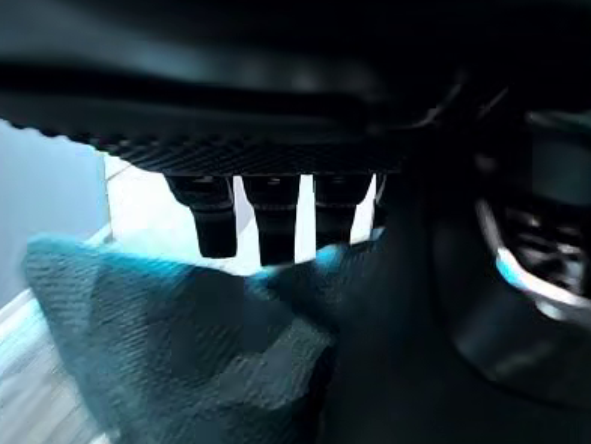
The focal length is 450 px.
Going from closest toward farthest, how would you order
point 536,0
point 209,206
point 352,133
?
point 536,0, point 352,133, point 209,206

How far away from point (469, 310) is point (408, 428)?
0.108 feet

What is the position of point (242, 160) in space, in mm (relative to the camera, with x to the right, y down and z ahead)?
(-10, -11, 85)

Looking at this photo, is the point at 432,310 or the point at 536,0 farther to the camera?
the point at 432,310

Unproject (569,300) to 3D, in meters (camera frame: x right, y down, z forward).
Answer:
(0.038, 0.011, 0.063)

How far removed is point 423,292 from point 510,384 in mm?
20

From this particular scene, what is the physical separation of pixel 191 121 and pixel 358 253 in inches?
2.25

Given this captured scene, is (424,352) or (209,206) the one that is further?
(209,206)

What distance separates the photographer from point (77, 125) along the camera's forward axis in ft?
0.226

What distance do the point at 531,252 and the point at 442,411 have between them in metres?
0.034

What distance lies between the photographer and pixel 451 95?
0.062 metres

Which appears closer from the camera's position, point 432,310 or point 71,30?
point 71,30

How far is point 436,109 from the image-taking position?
65mm

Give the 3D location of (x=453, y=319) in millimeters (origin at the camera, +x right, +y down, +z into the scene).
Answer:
(26, 16, 74)

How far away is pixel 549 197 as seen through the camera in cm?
6.9

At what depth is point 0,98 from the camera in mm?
63

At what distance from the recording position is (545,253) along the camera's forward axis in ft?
0.220

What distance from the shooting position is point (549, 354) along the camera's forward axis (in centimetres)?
6.6

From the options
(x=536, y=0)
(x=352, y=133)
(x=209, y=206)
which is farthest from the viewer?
(x=209, y=206)

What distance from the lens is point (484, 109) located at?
65 mm

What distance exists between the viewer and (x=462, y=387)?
7.7cm

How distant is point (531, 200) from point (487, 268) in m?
0.013

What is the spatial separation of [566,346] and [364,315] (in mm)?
39
